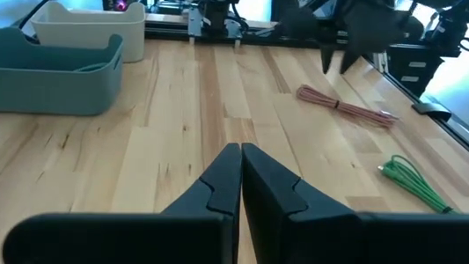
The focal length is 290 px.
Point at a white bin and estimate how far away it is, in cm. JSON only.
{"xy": [66, 27], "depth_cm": 48.2}
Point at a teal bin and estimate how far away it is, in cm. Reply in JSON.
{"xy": [31, 78], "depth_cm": 36.1}
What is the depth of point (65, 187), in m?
0.315
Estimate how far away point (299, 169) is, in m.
0.369
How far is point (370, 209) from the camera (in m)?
0.326
